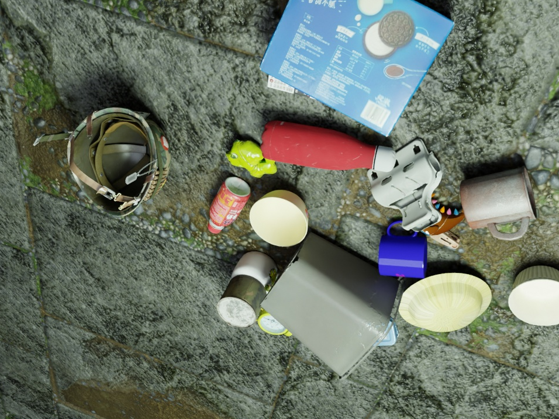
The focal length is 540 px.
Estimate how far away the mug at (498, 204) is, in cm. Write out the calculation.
Edge pixels: (464, 214), (534, 199)
Actual span ≈ 12.0 cm
Span in pixels = √((534 - 464)² + (214 - 199)²) = 72 px
Depth = focal length · actual span / span in pixels = 540 · 12.0 / 72 = 90.0 cm
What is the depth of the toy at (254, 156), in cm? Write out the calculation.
Edge pixels: (231, 147), (276, 171)
Actual span ≈ 10.0 cm
Span in pixels = √((276 - 231)² + (171 - 147)²) = 51 px
Depth = focal length · actual span / span in pixels = 540 · 10.0 / 51 = 105.9 cm
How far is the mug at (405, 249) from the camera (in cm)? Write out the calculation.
Edge pixels: (400, 220), (400, 276)
Actual span ≈ 11.0 cm
Span in pixels = 276 - 220 = 56 px
Depth = focal length · actual span / span in pixels = 540 · 11.0 / 56 = 106.1 cm
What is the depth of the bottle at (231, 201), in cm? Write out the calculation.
Edge pixels: (242, 179), (211, 232)
Actual span ≈ 12.9 cm
Span in pixels = √((242 - 211)² + (232 - 179)²) = 61 px
Depth = focal length · actual span / span in pixels = 540 · 12.9 / 61 = 114.2 cm
